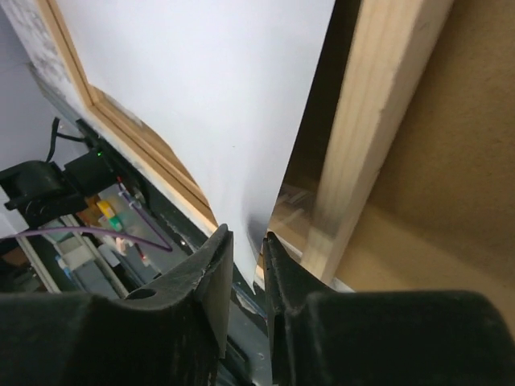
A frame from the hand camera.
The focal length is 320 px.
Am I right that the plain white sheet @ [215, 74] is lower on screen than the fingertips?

no

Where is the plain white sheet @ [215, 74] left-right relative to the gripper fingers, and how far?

1.8 centimeters to the left

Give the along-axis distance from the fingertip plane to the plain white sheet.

7.9 centimeters

